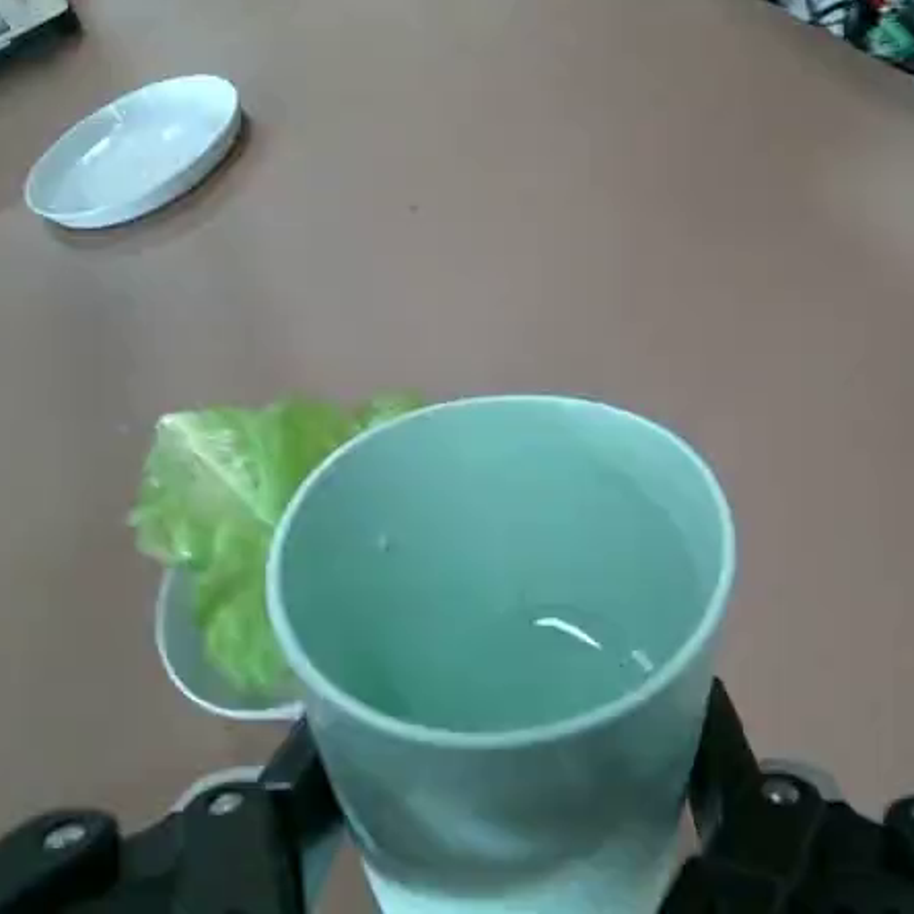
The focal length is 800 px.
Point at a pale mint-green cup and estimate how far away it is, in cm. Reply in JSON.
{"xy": [503, 569], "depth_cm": 16.3}
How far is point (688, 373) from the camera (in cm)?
38.6
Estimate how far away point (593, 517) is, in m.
0.15
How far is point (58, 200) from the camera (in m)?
0.62
